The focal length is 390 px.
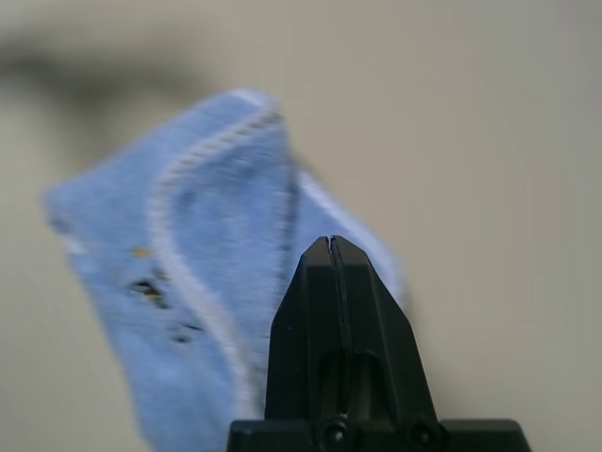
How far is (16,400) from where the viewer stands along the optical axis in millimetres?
180

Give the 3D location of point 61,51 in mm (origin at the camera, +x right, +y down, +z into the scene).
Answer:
(-187, -137, 301)

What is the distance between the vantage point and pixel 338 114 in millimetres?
268

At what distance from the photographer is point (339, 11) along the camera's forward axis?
0.32 meters

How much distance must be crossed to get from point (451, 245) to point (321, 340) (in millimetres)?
157

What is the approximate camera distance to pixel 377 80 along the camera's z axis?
284mm

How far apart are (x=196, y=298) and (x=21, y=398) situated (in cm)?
10.6

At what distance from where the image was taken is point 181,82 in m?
0.29

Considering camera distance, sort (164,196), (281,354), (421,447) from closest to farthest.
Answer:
(421,447) → (281,354) → (164,196)

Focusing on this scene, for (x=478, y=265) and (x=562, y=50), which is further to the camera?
(x=562, y=50)

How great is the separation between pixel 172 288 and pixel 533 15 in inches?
13.71

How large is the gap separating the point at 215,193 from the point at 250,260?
0.03 m

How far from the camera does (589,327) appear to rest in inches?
7.77

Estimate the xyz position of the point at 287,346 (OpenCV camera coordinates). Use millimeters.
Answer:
(-3, 27, 89)

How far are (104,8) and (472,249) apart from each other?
1.123 ft

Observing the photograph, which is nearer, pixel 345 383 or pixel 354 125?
pixel 345 383

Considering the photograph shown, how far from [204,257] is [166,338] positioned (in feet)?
0.12

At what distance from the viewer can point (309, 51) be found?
0.30 meters

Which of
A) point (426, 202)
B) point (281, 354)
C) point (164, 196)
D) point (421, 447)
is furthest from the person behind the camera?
point (426, 202)

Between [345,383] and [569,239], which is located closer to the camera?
[345,383]

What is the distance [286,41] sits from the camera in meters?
0.30

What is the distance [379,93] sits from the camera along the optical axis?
278mm

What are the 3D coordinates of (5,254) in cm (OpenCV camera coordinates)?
(-16.6, 1.6, 21.6)
